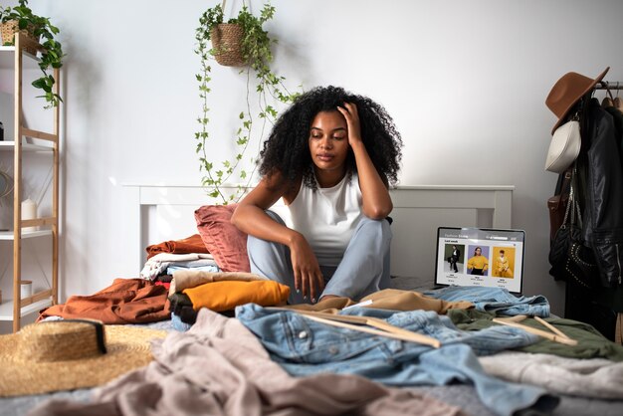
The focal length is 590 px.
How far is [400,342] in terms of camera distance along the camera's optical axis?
1.09 metres

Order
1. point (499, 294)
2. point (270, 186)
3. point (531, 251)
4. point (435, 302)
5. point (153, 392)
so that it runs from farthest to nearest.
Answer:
point (531, 251) → point (270, 186) → point (499, 294) → point (435, 302) → point (153, 392)

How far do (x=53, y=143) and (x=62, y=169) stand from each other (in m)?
0.13

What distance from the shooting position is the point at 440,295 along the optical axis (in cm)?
187

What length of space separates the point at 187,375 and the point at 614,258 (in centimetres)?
176

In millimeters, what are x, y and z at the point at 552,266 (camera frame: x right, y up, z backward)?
(1013, -244, -2455)

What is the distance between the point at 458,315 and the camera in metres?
1.42

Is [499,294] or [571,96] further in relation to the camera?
[571,96]

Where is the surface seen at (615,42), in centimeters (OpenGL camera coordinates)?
(135, 73, -259)

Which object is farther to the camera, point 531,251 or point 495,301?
point 531,251

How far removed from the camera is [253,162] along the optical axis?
2.71 meters

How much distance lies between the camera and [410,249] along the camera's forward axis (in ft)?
8.45

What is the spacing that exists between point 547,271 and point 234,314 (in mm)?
1748

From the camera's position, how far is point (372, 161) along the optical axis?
7.31 ft

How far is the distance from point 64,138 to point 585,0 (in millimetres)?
2480

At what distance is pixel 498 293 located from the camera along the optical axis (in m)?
1.78

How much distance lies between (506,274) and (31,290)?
2075 millimetres

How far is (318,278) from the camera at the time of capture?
179cm

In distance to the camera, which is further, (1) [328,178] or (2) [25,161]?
(2) [25,161]

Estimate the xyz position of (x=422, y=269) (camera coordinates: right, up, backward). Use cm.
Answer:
(49, -27, -259)

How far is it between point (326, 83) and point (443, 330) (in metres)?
1.74

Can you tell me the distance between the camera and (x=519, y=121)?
2637mm

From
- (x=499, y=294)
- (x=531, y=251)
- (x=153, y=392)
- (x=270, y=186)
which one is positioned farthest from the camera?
(x=531, y=251)
